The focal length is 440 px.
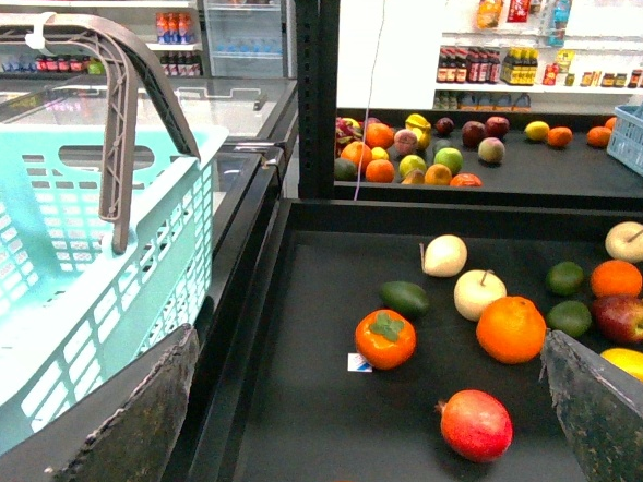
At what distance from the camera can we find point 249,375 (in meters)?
0.553

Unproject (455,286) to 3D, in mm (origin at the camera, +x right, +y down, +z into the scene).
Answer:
(229, 77, 736)

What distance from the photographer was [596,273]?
2.543 feet

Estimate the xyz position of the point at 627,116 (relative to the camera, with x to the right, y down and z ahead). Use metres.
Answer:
(0.988, -0.404, 1.384)

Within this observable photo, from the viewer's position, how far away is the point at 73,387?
0.233 meters

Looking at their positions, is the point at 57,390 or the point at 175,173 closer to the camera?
the point at 57,390

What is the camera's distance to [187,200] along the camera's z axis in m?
0.373

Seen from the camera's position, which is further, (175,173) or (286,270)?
(286,270)

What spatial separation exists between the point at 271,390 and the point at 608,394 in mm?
562

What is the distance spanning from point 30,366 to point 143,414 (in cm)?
14.9

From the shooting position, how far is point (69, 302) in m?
0.225

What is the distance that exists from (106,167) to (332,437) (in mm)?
427

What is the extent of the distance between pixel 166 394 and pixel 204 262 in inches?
15.51

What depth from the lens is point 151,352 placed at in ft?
0.286

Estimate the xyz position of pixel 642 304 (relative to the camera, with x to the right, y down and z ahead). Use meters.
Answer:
(0.498, 0.099, 0.657)

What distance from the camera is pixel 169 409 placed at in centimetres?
8.6

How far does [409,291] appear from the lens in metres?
0.710

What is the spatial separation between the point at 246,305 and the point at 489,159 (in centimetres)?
106.2

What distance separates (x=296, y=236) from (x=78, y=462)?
0.904 metres

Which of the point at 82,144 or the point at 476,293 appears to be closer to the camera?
the point at 82,144

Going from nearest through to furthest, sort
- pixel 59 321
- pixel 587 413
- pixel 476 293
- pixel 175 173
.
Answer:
pixel 587 413 < pixel 59 321 < pixel 175 173 < pixel 476 293

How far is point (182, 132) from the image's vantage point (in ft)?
1.128

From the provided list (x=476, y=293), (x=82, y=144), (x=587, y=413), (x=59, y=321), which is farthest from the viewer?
(x=476, y=293)
